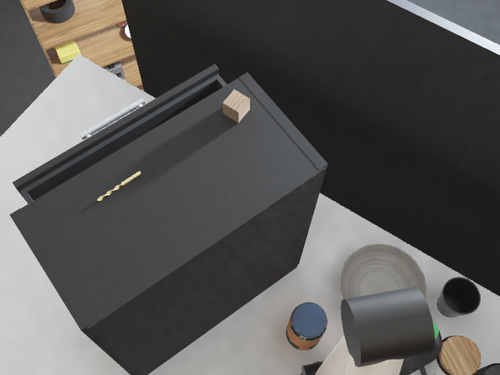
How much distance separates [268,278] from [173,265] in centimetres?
45.0

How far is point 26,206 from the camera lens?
2.935 feet

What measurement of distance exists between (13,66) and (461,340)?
213.8 cm

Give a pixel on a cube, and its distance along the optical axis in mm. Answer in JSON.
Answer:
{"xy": [236, 105], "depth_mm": 937}

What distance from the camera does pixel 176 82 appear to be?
6.192ft

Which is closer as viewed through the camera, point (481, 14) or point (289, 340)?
point (289, 340)

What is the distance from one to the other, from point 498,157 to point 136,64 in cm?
148.8

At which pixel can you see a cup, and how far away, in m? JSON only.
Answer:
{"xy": [458, 298], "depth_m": 1.345}

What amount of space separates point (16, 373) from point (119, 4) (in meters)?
1.239

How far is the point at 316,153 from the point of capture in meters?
0.938

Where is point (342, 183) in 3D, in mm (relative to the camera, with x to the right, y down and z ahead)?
(270, -13, 1795)

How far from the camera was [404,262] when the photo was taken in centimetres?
135.9

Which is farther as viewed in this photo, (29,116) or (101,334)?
(29,116)

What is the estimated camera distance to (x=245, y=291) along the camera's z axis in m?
1.238

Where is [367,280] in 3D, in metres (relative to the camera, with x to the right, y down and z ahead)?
(0.260, 0.207, 1.361)

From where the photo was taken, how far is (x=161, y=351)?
119.0cm

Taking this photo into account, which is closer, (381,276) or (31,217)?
(31,217)

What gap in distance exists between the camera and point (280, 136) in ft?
3.119

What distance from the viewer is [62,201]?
0.899m
